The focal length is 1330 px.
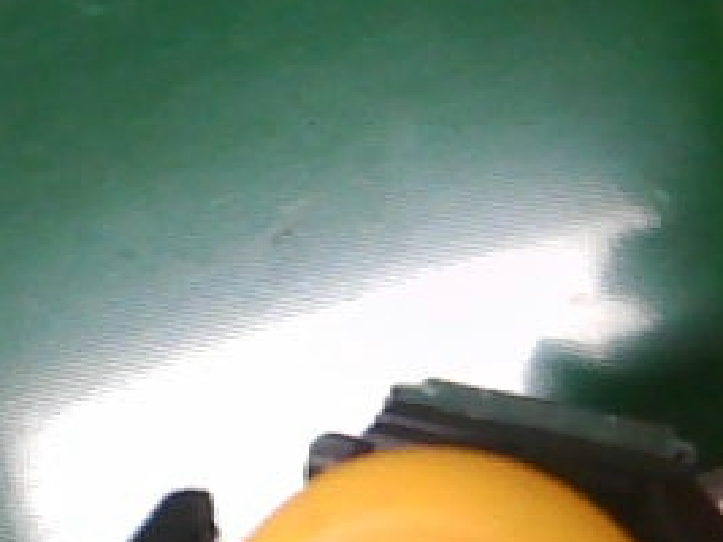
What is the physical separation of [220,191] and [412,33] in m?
0.043

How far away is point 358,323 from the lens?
0.224m

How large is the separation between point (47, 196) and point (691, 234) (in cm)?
11.3

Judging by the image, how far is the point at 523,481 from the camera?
99mm

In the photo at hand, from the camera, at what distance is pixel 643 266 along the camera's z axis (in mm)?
211

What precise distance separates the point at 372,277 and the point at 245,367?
0.027 meters

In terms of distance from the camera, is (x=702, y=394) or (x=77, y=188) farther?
(x=77, y=188)

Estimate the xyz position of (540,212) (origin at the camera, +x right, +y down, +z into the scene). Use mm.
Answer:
(29, -10, 216)

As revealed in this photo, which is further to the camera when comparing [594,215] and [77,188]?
[77,188]

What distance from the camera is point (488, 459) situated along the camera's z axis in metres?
0.101

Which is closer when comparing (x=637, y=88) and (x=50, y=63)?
(x=637, y=88)

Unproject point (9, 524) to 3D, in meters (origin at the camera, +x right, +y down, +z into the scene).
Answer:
(-0.062, 0.045, 0.241)

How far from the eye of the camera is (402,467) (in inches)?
3.92

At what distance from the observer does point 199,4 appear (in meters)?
0.232

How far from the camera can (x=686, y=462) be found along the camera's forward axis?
11.6cm

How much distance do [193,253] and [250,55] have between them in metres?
0.036

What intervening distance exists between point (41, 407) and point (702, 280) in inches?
4.59

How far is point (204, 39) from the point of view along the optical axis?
0.232m

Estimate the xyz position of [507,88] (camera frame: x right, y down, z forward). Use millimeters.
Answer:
(24, -30, 218)

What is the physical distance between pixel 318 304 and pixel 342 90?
3.7 centimetres

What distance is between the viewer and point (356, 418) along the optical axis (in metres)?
0.225
